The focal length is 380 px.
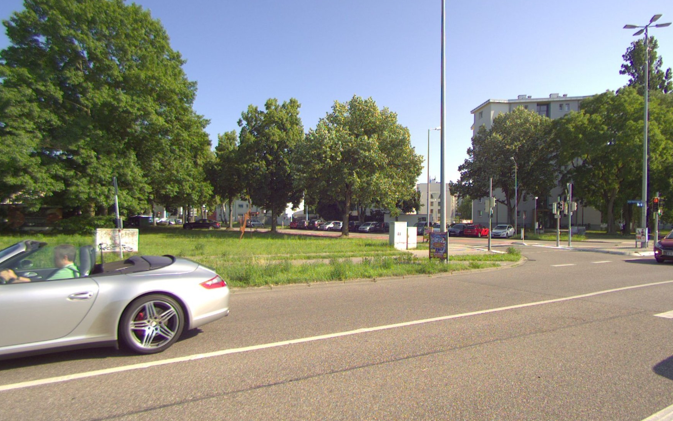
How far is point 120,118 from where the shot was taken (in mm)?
30755

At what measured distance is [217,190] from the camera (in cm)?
4517

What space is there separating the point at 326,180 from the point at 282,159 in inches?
245

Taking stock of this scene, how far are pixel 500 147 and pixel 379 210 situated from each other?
3109 centimetres

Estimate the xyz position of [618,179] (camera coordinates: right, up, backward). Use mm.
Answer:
(36445, 3833, -49510)

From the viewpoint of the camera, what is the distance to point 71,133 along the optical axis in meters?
29.0

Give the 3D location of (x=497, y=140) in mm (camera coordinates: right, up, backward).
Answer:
(22285, 9223, -52798)

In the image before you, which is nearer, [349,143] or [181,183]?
[349,143]

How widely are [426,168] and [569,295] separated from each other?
21512mm

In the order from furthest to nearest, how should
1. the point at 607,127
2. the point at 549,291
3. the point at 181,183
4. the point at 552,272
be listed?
the point at 607,127 > the point at 181,183 > the point at 552,272 > the point at 549,291

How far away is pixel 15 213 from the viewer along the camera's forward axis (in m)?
37.3

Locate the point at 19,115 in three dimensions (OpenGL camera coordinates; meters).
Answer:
(-23.95, 6.89, -28.34)

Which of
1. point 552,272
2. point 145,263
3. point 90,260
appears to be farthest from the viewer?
point 552,272

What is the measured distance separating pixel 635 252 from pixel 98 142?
119ft

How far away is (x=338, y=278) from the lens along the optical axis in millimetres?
9943

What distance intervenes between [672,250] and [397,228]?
12.6m

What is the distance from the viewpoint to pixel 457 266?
12.4 meters

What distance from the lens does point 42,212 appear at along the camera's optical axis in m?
39.0

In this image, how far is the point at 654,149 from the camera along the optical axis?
40.0 m

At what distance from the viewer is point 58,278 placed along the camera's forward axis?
3973 mm

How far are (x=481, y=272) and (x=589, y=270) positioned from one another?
142 inches

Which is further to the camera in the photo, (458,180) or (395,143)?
(458,180)

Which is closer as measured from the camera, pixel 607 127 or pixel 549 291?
pixel 549 291
